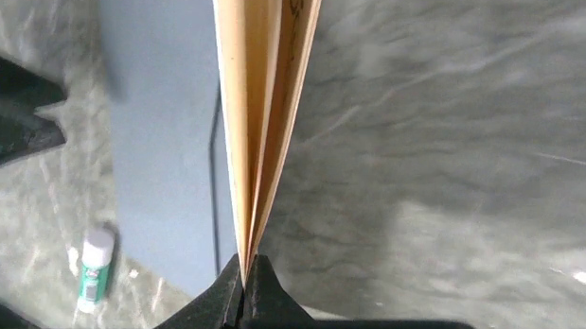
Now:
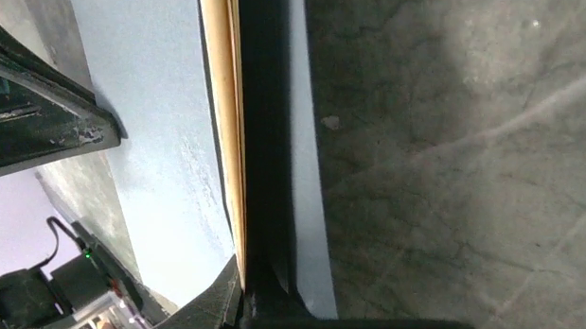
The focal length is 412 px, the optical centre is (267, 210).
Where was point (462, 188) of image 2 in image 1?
[322, 154]
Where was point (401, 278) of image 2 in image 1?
[299, 210]
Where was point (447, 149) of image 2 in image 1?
[315, 138]
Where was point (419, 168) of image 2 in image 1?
[305, 148]
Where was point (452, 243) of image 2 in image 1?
[320, 181]
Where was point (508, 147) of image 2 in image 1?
[335, 133]
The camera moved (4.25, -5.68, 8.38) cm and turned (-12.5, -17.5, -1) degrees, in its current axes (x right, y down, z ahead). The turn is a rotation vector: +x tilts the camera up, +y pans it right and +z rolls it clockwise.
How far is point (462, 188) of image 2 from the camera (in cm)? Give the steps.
Same point in image 1: (322, 154)
Lens distortion: small
Without the rotation = (322, 154) rotated by (12.5, 17.5, 1) degrees = (470, 49)
Shift in y = 49 - 188 = -139 px
Pixels from centre = 49 - 210 = -161 px
Depth = (focal length · move down - pixels from centre · move ahead) / shift = (412 · (-5.68) - (-161) · 8.38) / (-139) = (-2340.16 - (-1349.18)) / (-139) = -990.98 / (-139) = 7.1 cm
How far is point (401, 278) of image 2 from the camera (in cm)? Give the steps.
Same point in image 1: (299, 210)
Lens distortion: small
Without the rotation = (299, 210) rotated by (12.5, 17.5, 1) degrees = (437, 116)
Shift in y = 116 - 278 = -162 px
Pixels from centre = 116 - 210 = -94 px
Depth = (focal length · move down - pixels from centre · move ahead) / shift = (412 · (-5.68) - (-94) · 8.38) / (-162) = (-2340.16 - (-787.72)) / (-162) = -1552.44 / (-162) = 9.6 cm
